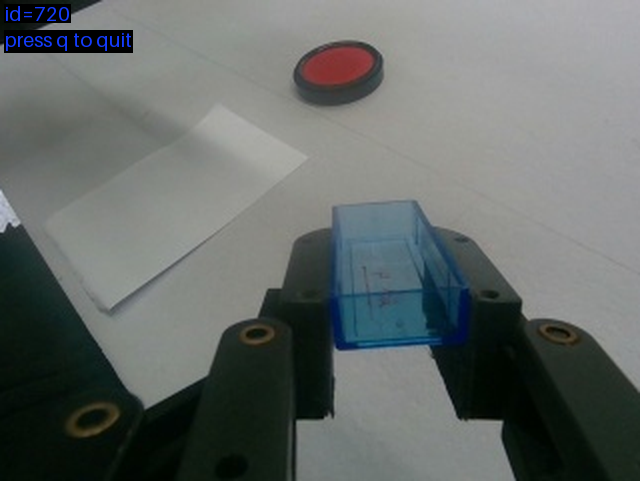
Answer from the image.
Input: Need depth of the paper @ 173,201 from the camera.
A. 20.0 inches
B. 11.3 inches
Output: B.
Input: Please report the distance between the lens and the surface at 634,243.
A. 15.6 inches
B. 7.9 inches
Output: B.
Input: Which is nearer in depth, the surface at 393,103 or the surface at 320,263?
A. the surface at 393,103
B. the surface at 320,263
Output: B.
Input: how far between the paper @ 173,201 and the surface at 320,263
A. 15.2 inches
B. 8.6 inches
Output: B.
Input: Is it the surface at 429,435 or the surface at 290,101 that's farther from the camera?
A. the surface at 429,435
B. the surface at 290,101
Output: B.
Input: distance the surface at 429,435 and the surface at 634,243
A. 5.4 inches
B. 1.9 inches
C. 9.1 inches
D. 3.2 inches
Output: A.
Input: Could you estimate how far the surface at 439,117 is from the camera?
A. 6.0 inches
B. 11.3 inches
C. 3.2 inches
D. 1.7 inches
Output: B.
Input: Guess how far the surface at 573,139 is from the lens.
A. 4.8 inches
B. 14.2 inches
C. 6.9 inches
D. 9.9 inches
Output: D.
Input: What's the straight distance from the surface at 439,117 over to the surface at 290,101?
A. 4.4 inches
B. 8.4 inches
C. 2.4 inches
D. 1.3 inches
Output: A.
